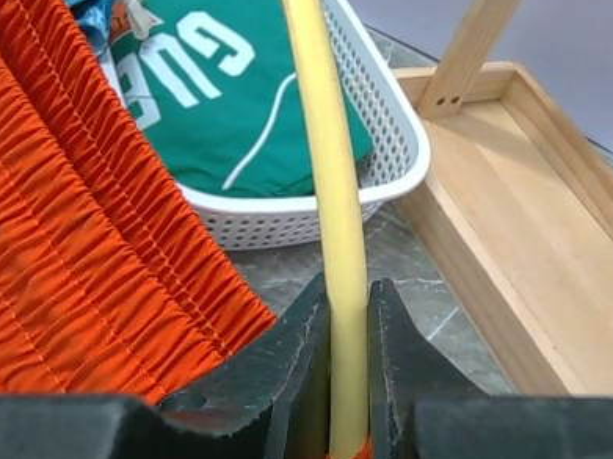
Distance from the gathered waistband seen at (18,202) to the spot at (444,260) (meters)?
0.40 meters
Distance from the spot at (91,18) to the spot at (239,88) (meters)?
0.13 meters
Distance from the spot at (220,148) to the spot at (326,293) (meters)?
0.37 meters
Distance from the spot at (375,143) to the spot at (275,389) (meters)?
0.49 meters
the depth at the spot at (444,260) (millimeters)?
524 millimeters
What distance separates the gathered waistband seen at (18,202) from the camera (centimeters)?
18 centimeters
